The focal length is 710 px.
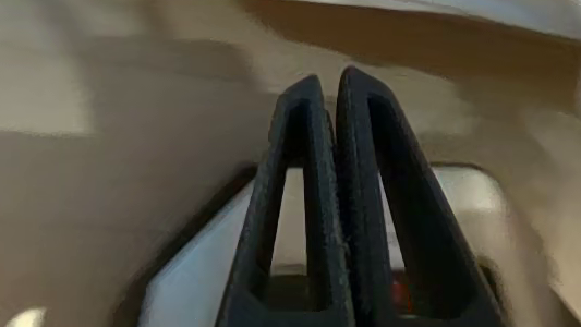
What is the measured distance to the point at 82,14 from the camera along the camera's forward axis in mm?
830

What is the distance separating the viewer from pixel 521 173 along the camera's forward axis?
1.08 meters

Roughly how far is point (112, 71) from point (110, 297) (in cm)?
27.0

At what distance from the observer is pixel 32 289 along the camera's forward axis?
81.7 cm

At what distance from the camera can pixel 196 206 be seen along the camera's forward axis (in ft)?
2.90

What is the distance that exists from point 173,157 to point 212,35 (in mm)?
162

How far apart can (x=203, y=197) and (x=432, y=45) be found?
39.7 centimetres

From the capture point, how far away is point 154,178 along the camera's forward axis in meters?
0.86

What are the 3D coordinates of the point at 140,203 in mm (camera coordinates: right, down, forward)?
(-182, 47, 858)

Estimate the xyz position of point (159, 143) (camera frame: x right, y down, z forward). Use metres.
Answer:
(-0.160, -0.026, 0.866)

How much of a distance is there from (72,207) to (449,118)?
0.54 m

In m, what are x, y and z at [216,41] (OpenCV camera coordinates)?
(-0.094, -0.156, 0.895)

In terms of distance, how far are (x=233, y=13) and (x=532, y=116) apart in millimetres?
489

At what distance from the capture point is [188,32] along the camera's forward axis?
880 mm

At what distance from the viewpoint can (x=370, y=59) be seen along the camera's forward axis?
0.97 metres

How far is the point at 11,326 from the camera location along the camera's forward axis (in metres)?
0.81

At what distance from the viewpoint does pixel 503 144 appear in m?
1.06

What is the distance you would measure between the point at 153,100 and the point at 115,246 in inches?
7.16
